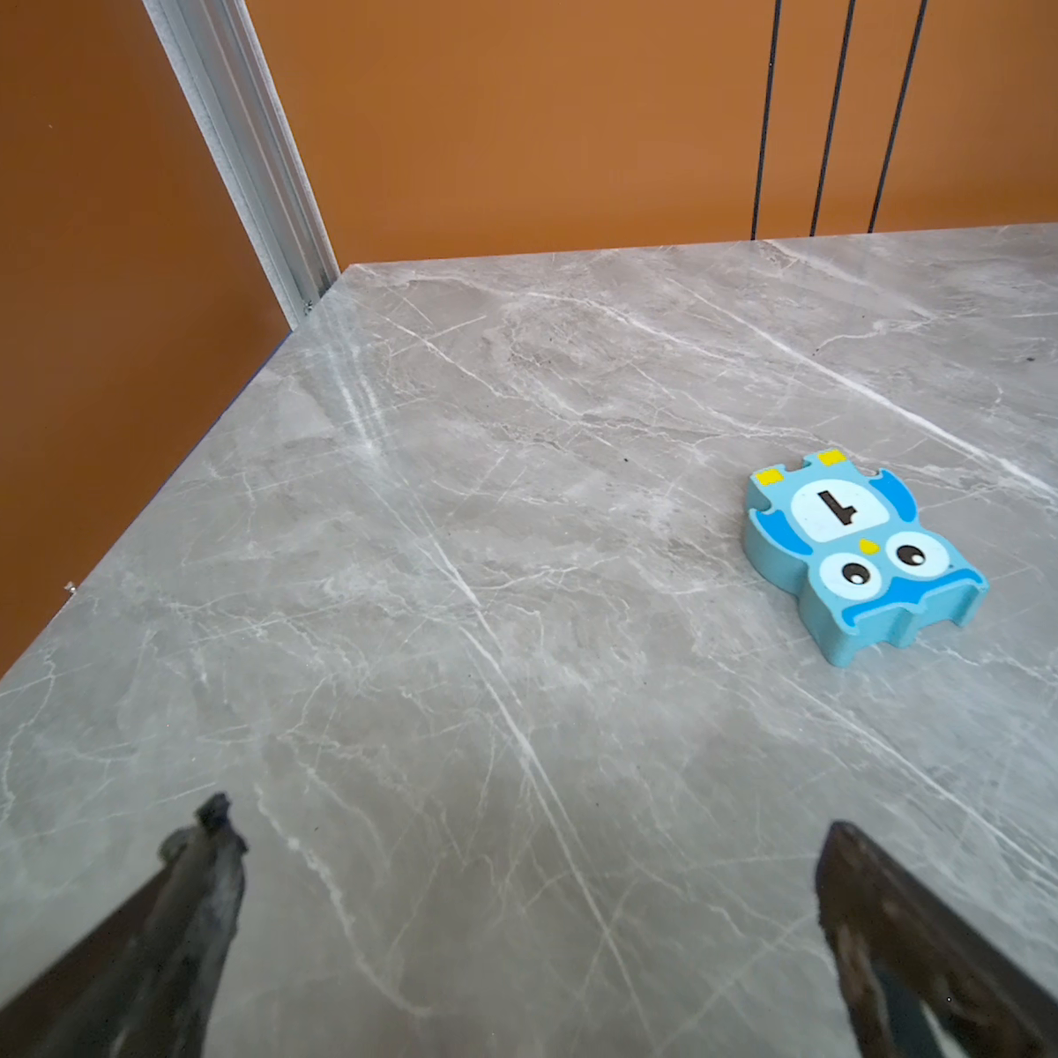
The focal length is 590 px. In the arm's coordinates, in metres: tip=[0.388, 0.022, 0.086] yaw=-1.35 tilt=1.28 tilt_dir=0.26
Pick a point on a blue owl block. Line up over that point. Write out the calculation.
Blue owl block: pixel (860, 559)
Going straight down, the gripper lands at: (574, 967)
Error right in the picture: about 0.097 m
Error up in the picture: about 0.095 m
Picture right, in the arm's axes = (cos(yaw), sin(yaw)) = (cos(-1.35), sin(-1.35)) = (0.219, -0.976)
Picture up, in the arm's axes = (-sin(yaw), cos(yaw)) = (0.976, 0.219)
Move = error right * picture right + error up * picture up = 0.097 * (0.219, -0.976) + 0.095 * (0.976, 0.219) = (0.114, -0.074) m
New position = tip + move = (0.388, 0.022) + (0.114, -0.074) = (0.502, -0.052) m
Length of the move = sqrt(0.114^2 + (-0.074)^2) = 0.136 m
Already lined up (within 0.02 m)? 0.136 >= 0.02, so no
